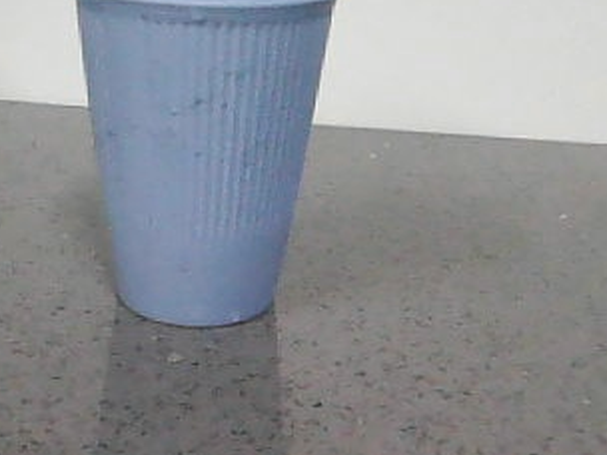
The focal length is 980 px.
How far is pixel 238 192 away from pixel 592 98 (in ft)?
1.037

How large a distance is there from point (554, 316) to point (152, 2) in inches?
7.26

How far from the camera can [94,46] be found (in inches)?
11.51

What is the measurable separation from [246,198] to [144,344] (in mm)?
58

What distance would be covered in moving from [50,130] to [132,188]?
0.754 feet

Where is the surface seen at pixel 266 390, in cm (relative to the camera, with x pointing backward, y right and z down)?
(-29.4, -1.1, 4.9)

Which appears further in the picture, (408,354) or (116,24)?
(408,354)

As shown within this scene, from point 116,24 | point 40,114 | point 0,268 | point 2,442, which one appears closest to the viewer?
point 2,442

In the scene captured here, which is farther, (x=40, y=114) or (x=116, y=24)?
(x=40, y=114)

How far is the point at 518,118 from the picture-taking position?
0.566 m

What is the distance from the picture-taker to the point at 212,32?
27.7 cm

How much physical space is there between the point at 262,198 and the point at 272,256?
27 mm

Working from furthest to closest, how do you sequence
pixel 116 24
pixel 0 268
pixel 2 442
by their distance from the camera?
pixel 0 268 → pixel 116 24 → pixel 2 442

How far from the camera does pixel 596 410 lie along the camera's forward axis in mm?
303

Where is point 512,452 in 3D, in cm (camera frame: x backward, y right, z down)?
(-27.7, 5.8, 6.3)

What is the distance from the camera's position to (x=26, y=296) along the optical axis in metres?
0.337

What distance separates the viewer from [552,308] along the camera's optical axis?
370 mm

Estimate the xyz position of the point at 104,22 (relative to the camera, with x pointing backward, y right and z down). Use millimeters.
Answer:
(-284, -57, -59)

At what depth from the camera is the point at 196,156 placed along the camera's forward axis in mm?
296

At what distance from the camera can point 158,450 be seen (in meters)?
0.260

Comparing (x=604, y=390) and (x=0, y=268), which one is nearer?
(x=604, y=390)

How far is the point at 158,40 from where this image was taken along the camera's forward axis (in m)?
0.279

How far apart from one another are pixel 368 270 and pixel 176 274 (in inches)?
3.84
